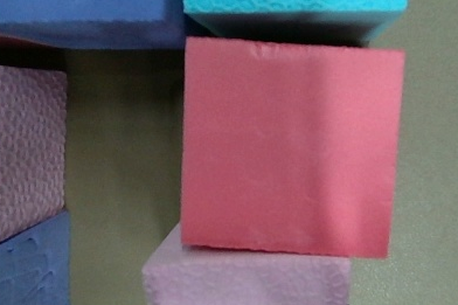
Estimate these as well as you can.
Input: the pink foam cube @ x=290, y=124, width
Give it in cm. Just the number.
Output: 5.9
